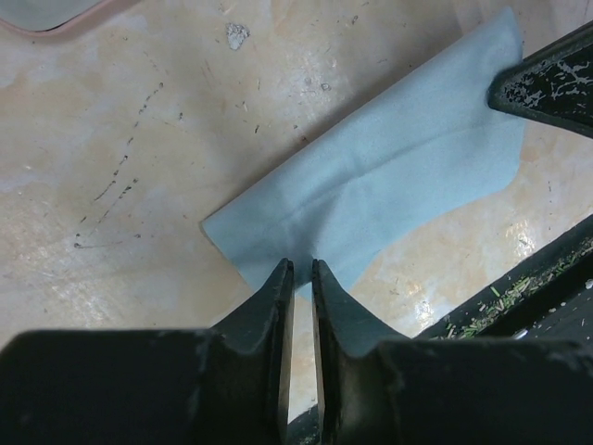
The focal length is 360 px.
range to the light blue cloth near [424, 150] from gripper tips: 72 millimetres
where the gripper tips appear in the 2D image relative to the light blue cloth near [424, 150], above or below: below
